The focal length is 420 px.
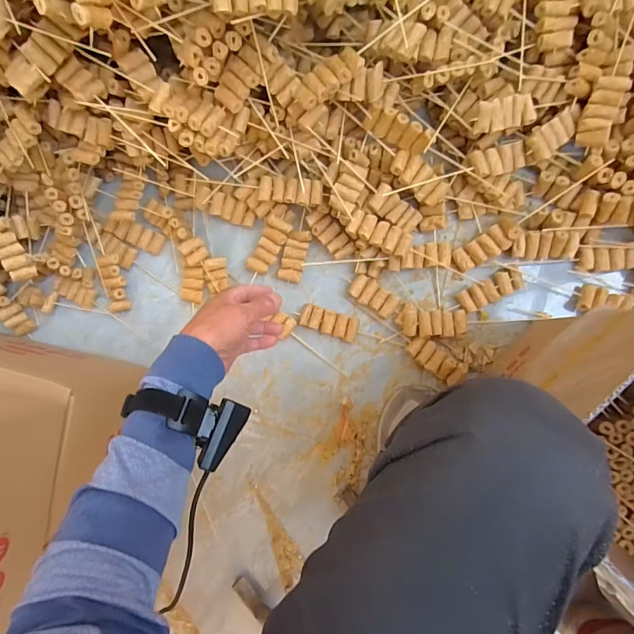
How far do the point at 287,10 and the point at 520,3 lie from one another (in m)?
0.332

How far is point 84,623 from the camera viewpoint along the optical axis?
0.248 metres

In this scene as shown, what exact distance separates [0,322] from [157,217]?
1.124 feet

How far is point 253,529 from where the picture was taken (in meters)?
0.695

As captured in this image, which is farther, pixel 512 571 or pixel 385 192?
pixel 385 192

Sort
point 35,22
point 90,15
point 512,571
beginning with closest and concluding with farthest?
point 512,571, point 90,15, point 35,22

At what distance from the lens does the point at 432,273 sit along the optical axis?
0.674 m

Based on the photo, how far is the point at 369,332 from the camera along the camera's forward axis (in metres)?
0.684

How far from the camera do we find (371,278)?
2.231 ft

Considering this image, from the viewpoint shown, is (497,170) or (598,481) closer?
(598,481)

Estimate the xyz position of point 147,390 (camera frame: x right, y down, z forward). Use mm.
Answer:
(-148, 65, 360)

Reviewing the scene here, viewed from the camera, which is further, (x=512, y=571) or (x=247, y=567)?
(x=247, y=567)

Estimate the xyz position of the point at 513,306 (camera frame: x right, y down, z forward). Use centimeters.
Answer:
(30.2, -1.5, 66.9)

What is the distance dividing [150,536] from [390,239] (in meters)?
0.485

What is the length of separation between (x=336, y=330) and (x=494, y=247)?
0.265 meters

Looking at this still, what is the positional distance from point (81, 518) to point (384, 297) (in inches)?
19.71

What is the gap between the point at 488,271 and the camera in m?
0.658

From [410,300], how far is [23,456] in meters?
0.548

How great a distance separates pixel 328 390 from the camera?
698 millimetres

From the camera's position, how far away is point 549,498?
0.688 feet

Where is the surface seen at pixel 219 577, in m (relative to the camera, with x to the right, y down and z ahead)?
(-0.170, 0.453, 0.711)

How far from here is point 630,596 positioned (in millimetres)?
329

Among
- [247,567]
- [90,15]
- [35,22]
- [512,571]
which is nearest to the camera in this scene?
[512,571]
